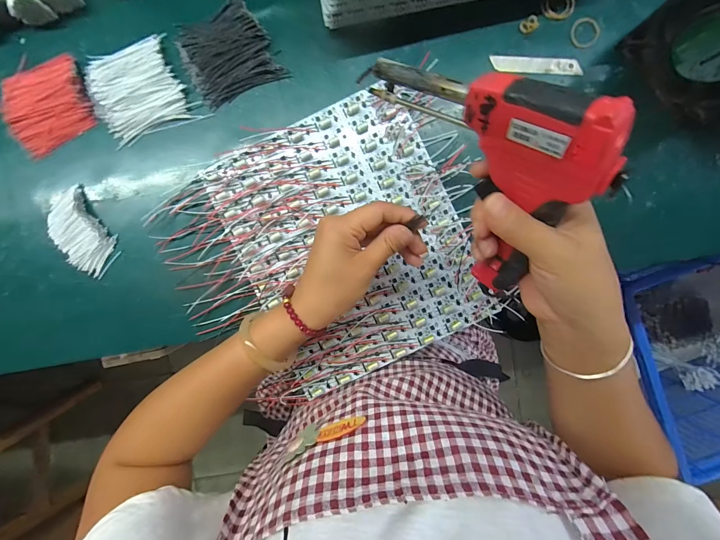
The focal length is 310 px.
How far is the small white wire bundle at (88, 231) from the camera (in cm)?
35.1
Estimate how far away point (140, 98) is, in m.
0.34
